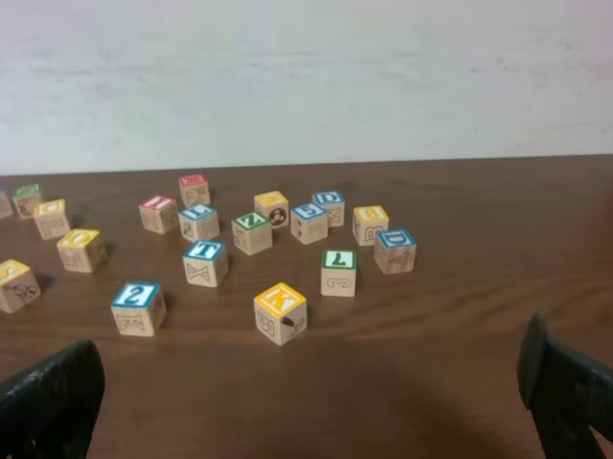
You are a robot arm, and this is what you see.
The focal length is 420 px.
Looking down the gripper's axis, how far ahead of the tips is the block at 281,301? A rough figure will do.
Approx. 19cm

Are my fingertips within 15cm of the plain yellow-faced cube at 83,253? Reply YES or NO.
NO

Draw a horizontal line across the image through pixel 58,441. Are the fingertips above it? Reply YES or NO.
YES

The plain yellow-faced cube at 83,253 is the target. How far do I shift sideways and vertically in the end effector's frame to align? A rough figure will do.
Left 21cm / down 11cm

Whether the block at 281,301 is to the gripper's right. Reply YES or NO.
NO

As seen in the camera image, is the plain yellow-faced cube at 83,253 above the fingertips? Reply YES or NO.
YES

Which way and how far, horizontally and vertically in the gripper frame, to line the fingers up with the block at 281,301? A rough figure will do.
Left 2cm / down 11cm

